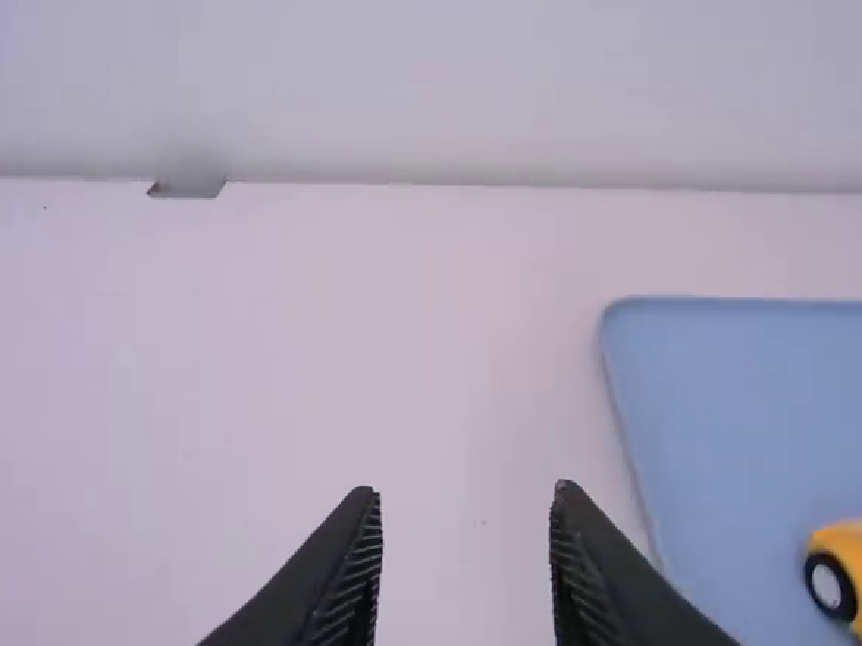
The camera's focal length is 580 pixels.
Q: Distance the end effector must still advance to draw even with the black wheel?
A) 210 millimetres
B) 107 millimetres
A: B
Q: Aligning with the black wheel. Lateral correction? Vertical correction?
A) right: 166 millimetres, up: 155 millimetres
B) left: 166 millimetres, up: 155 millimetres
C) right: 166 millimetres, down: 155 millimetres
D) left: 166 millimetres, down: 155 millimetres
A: C
